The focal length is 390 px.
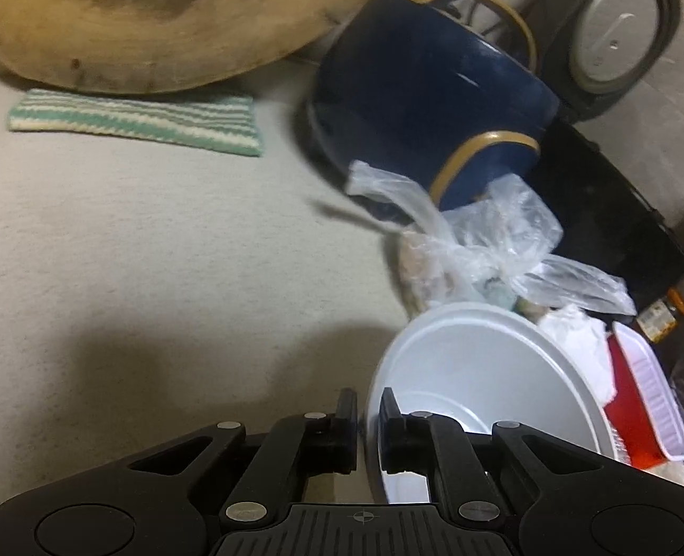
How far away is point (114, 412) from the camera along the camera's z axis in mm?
154

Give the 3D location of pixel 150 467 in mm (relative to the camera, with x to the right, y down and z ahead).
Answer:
(-42, 40, 70)

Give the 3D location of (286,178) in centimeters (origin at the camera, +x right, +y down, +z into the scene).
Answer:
(-5.0, -8.9, 34.3)

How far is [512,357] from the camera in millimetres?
190

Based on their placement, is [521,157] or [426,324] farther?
[521,157]

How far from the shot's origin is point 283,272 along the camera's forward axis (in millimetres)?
265

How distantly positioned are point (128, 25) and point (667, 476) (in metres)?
0.77

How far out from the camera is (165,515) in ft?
0.18

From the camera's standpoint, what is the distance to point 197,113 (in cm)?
33.2

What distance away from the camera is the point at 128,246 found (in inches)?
8.55

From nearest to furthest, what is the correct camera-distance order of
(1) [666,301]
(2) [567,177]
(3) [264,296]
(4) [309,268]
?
1. (3) [264,296]
2. (4) [309,268]
3. (2) [567,177]
4. (1) [666,301]

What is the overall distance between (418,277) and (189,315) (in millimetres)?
166

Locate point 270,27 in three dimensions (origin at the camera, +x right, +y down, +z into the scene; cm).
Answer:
(-6.7, -22.8, 30.2)

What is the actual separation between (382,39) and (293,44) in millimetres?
97

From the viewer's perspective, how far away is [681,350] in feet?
1.43

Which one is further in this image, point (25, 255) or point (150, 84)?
point (150, 84)

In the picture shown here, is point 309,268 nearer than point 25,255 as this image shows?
No

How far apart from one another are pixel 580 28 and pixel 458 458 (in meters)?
0.56

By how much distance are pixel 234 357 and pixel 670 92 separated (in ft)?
2.68

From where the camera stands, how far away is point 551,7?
375mm

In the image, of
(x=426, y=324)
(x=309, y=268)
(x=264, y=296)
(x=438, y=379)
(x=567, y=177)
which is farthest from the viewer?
(x=567, y=177)

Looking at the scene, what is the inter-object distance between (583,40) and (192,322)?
1.900ft

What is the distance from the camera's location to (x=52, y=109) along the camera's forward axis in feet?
0.78
